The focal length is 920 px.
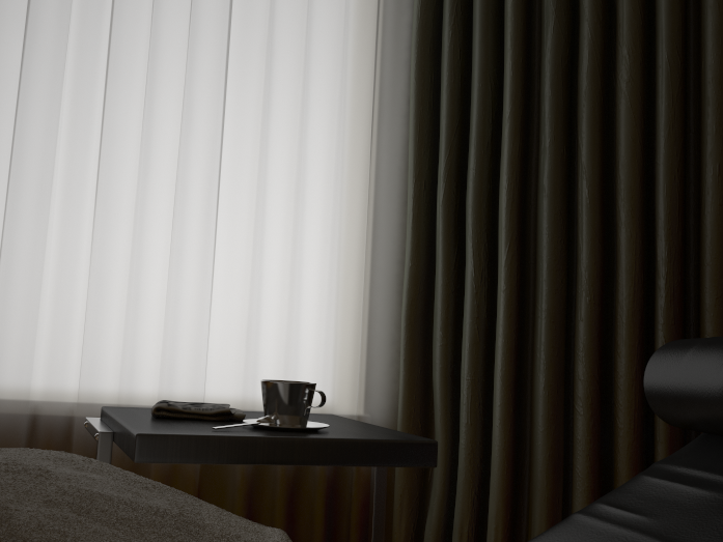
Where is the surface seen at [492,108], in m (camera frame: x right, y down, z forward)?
(0.35, -0.43, 2.44)

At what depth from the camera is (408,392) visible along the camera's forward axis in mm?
2497

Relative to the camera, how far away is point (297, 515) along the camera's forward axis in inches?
99.5

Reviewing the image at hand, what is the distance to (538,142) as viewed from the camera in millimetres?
2410

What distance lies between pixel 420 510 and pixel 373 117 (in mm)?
1092

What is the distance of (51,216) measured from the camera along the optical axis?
2.44m

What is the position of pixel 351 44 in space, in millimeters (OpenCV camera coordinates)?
(-30, -662, 2643)

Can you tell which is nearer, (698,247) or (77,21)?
(698,247)

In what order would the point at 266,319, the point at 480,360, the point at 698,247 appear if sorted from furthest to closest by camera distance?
1. the point at 266,319
2. the point at 480,360
3. the point at 698,247

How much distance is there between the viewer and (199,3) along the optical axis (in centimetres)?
254

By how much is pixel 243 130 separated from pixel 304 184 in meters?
0.24

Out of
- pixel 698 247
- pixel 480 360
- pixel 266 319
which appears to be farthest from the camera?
pixel 266 319

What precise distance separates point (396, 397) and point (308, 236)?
20.2 inches

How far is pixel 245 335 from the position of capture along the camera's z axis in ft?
8.24

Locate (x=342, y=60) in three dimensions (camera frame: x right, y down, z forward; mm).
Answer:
(-53, -605, 2608)

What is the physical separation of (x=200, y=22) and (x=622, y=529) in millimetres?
1860

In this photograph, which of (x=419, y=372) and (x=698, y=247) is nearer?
(x=698, y=247)

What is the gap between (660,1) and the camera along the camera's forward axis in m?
2.24

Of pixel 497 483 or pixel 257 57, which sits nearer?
pixel 497 483

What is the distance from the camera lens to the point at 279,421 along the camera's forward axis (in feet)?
5.10

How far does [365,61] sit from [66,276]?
1049 mm

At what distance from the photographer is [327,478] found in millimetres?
2510

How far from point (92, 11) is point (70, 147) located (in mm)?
388
